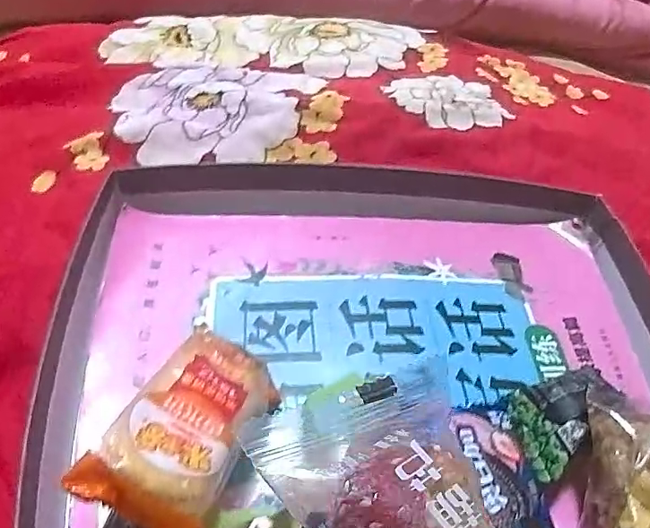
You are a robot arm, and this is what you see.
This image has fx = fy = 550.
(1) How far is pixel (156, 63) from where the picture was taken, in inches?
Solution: 16.6 in.
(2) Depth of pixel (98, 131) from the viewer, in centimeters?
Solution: 36.9 cm.
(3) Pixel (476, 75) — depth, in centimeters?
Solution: 47.6 cm.
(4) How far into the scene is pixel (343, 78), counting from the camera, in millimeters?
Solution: 459 mm.
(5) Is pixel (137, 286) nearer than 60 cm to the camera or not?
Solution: Yep.
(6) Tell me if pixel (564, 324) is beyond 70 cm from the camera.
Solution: Nope.
